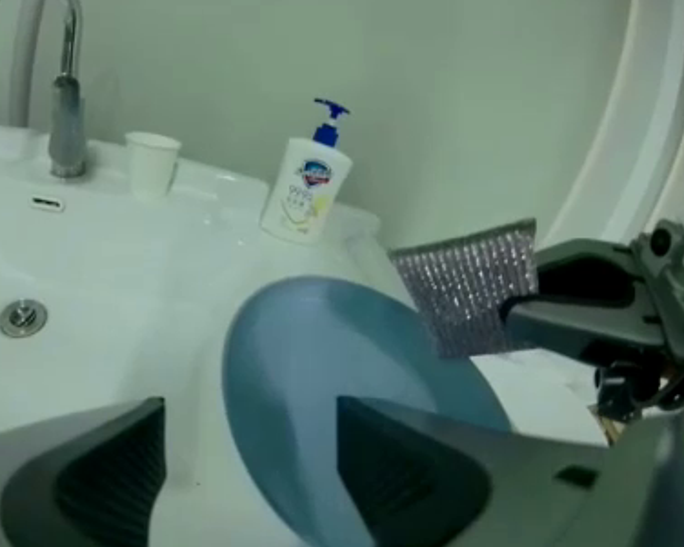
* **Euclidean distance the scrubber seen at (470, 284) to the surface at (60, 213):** 0.433 metres
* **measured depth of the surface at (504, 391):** 0.510 metres
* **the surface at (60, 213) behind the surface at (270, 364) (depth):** 0.038 metres
